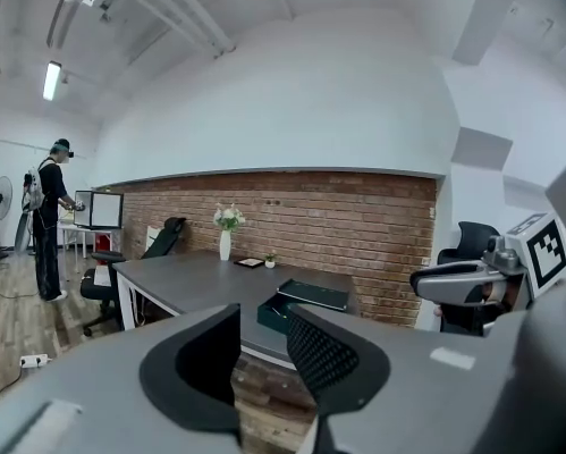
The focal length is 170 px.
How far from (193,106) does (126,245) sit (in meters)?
2.132

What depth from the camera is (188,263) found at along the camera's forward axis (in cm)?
93.8

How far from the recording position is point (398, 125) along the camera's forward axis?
2.731ft

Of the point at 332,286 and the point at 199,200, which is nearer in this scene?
the point at 332,286

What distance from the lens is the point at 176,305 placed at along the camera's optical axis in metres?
0.485

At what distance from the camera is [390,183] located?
0.984 meters

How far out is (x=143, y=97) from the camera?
1.612 meters

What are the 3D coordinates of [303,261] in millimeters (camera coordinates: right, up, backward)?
(140, -235, -1156)

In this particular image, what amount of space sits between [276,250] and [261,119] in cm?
93.8

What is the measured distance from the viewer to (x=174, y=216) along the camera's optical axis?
154.0cm

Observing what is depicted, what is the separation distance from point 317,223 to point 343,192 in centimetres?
26.0

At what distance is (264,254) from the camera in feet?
4.066

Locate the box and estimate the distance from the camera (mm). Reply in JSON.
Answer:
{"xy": [313, 295], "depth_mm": 583}

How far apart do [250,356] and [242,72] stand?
7.566 feet

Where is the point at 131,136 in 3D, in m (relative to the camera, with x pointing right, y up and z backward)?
(-2.060, 1.262, -1.659)

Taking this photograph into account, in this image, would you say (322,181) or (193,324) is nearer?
(193,324)

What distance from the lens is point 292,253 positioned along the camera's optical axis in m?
1.178

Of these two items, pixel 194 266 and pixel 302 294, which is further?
pixel 194 266
